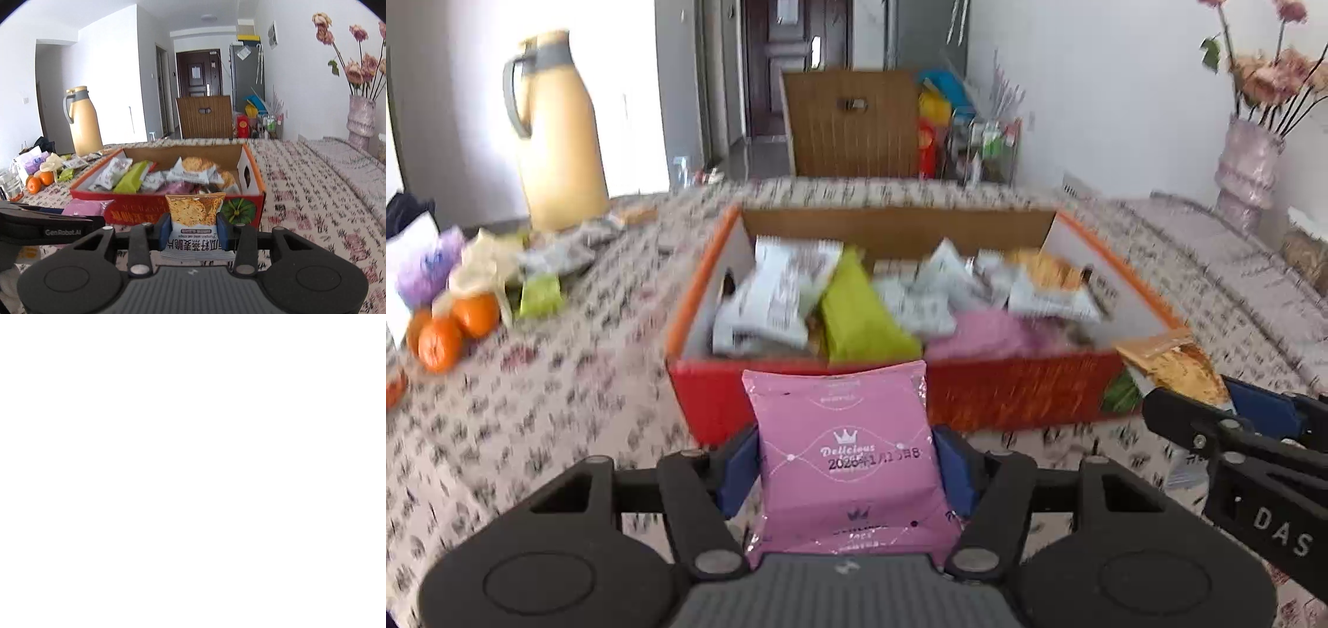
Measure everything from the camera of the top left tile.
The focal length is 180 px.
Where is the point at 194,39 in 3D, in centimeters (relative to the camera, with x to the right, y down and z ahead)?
(2.9, -351.5, 370.3)

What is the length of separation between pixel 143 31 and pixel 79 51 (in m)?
1.284

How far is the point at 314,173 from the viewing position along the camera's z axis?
393mm

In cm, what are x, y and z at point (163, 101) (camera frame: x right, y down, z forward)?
(-65.6, -156.9, 360.8)

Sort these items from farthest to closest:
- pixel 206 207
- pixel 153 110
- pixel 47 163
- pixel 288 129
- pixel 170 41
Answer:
pixel 170 41
pixel 153 110
pixel 288 129
pixel 47 163
pixel 206 207

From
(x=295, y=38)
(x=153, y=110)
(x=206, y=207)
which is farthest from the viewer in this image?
(x=153, y=110)

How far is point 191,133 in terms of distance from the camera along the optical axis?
1231mm

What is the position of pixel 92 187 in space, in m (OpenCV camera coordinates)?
(-0.194, 0.025, 0.307)

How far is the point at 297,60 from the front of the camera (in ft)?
3.783

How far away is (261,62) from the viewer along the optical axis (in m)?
2.403

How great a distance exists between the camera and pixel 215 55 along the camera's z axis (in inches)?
153.42

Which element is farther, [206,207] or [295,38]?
[295,38]

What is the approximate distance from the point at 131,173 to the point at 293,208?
11.84 inches

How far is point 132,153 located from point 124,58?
2.749 m

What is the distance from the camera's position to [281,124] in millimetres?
1864

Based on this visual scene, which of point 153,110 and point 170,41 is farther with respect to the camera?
point 170,41

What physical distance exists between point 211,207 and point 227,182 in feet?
0.606

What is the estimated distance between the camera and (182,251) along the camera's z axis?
0.123m

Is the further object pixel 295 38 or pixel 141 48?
pixel 141 48

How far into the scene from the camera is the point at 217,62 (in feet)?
13.071

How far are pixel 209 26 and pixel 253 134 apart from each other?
3269 mm

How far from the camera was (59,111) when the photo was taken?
9.413 feet

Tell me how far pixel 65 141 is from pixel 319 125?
433.1 cm
